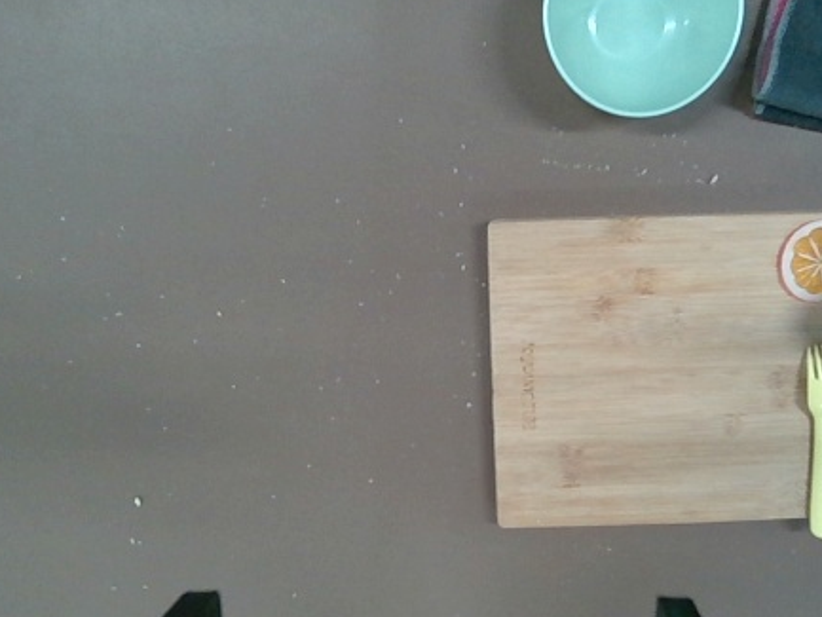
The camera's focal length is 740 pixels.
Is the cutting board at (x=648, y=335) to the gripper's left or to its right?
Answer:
Right, as far as I can tell.
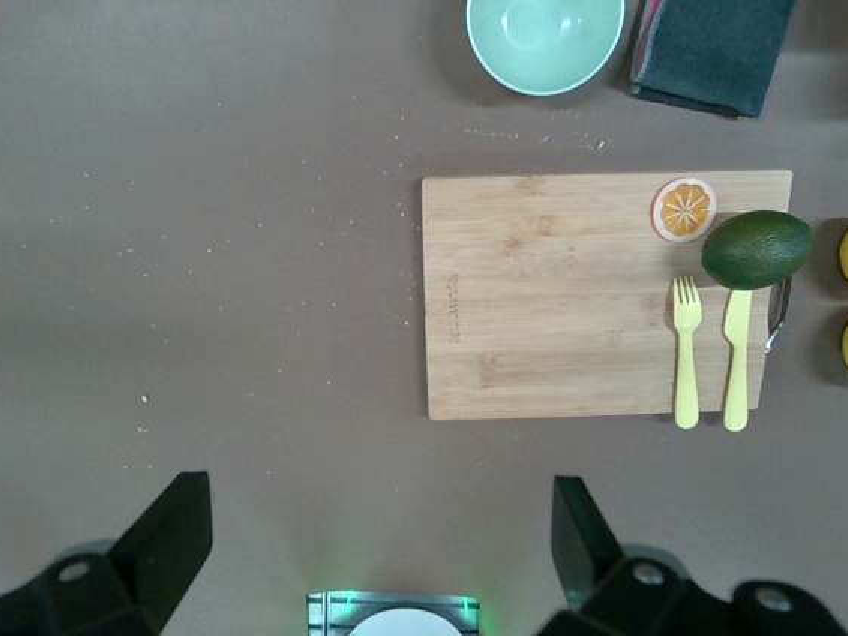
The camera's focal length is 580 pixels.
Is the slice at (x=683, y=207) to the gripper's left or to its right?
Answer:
Right, as far as I can tell.
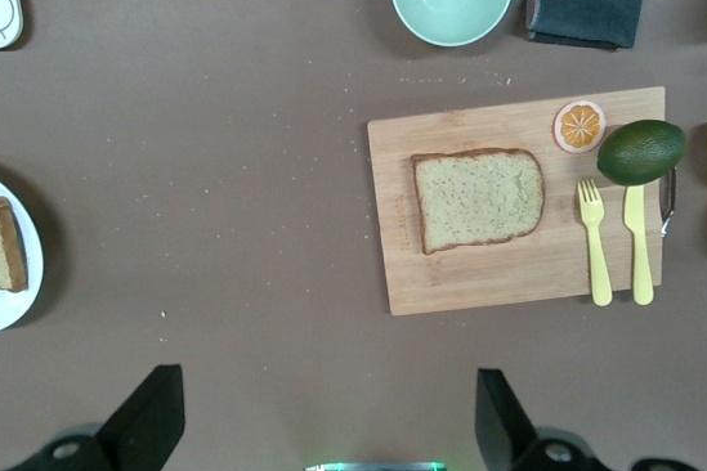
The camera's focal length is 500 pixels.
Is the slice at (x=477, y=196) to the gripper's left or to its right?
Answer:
Right, as far as I can tell.
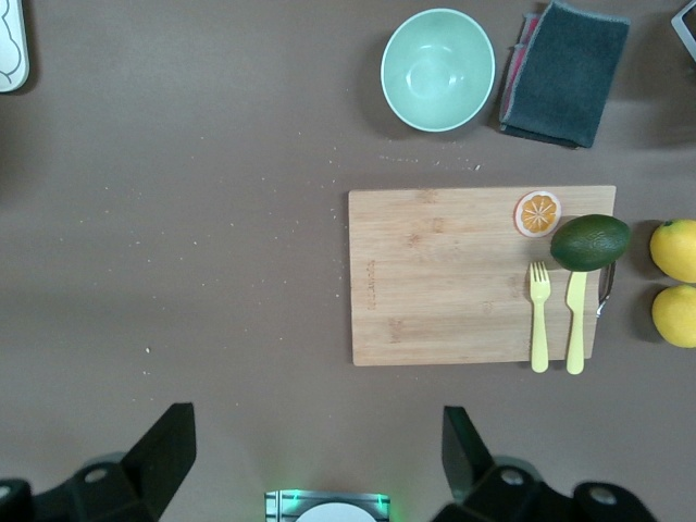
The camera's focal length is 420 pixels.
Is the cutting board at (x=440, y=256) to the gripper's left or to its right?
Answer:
Right, as far as I can tell.
